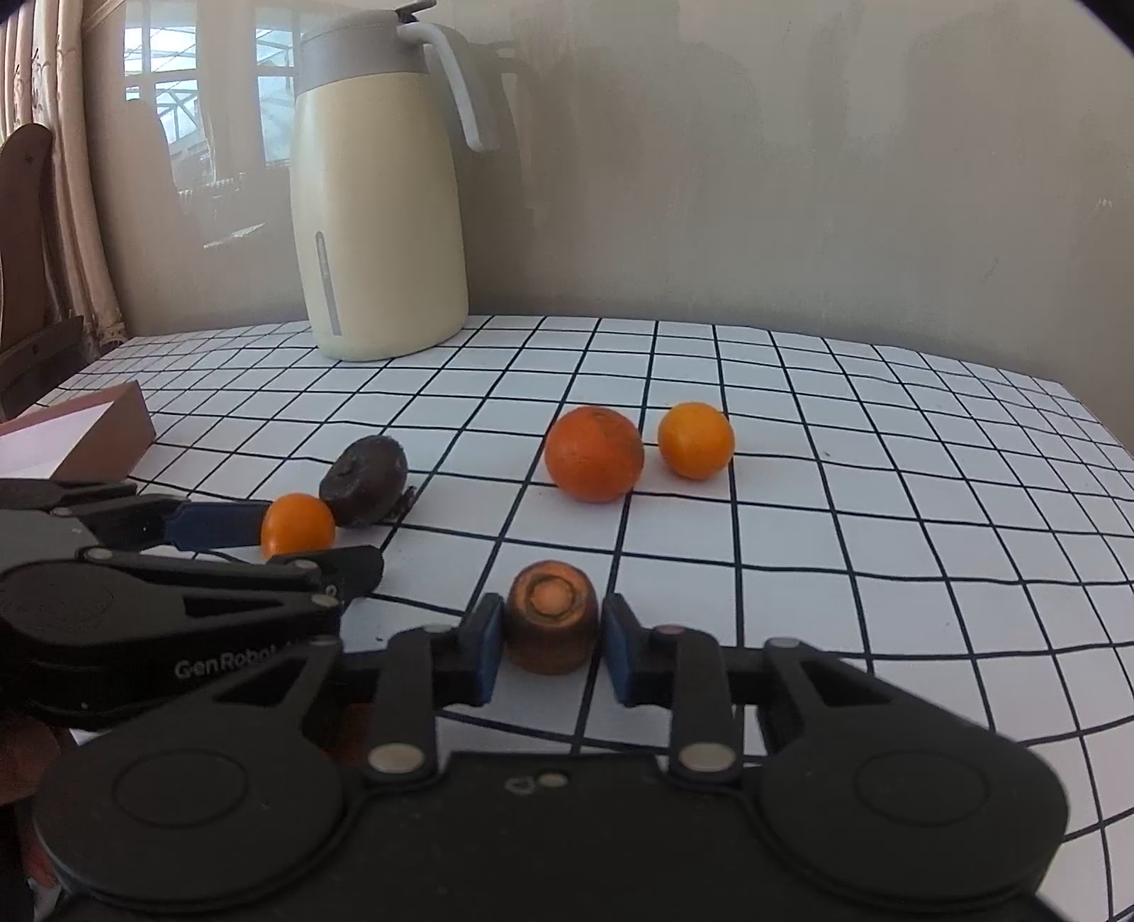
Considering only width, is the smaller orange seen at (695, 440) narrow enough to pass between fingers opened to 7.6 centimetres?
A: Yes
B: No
A
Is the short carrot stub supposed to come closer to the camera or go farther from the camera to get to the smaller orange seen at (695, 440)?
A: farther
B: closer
A
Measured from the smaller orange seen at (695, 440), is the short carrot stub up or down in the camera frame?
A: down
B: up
A
